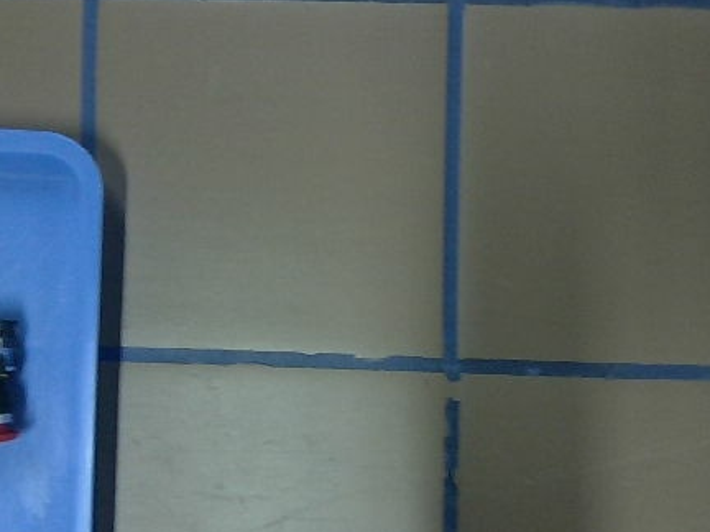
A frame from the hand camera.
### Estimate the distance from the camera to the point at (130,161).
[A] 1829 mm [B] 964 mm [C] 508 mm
C

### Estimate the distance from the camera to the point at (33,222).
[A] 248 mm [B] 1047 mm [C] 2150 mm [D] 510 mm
D

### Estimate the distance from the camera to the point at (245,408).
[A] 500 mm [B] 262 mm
A

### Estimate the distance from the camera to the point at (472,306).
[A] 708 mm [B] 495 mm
B

